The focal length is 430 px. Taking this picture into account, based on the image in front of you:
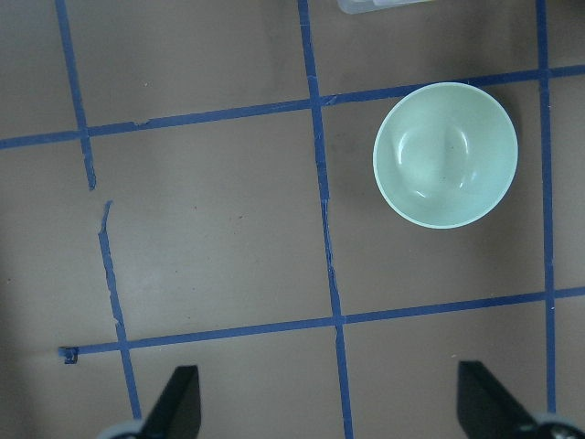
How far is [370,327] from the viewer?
0.48 m

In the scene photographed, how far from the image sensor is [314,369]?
489 millimetres

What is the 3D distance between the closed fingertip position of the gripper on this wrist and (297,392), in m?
0.36

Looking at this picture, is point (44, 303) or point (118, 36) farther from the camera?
point (44, 303)

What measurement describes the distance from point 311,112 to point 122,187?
0.21 m

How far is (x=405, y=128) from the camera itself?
43.4 centimetres

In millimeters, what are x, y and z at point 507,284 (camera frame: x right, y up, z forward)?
(237, -73, 472)

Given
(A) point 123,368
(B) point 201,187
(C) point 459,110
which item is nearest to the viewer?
(C) point 459,110

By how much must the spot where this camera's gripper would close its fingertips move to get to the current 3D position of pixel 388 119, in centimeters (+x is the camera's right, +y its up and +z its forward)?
(7.5, 15.0, 23.2)

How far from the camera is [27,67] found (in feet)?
1.42

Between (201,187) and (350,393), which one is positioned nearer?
(201,187)

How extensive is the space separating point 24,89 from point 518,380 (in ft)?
2.07

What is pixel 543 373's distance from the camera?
489 mm

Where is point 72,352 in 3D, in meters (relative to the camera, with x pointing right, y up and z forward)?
(-0.253, -0.152, 0.484)

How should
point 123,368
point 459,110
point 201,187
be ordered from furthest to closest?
1. point 123,368
2. point 201,187
3. point 459,110

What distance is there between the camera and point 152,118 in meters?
0.44

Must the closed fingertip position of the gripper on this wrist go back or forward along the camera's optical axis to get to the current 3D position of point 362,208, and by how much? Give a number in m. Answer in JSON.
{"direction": "forward", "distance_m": 0.298}

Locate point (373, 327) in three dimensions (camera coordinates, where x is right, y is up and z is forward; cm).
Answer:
(8.9, -12.2, 48.0)

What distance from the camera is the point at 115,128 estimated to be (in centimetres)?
44.4

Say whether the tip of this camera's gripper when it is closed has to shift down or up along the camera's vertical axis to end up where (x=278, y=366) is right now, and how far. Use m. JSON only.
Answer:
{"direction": "down", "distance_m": 0.111}

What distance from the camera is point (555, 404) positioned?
496 mm

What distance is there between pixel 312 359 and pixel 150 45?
380 mm

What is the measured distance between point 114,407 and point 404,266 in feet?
1.22

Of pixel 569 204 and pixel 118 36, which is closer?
pixel 118 36

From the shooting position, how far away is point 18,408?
1.631 ft

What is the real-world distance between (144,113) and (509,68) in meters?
0.38

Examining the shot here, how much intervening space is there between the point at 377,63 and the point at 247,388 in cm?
38.6
